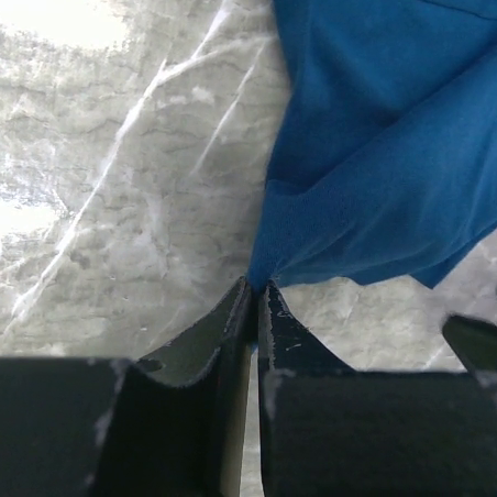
(1) Which direction, left or right, aligns the end effector with the blue t-shirt at (444, 84)? Answer in a sentence.
Solution: In the photo, the blue t-shirt at (444, 84) is found to the right of the gripper.
(2) how far forward along the gripper's pointing direction is the blue t-shirt at (444, 84) relative to the finger tips
Roughly is fine. Answer in a sentence.
Solution: The approach depth from the fingertips to the blue t-shirt at (444, 84) is about 9cm.
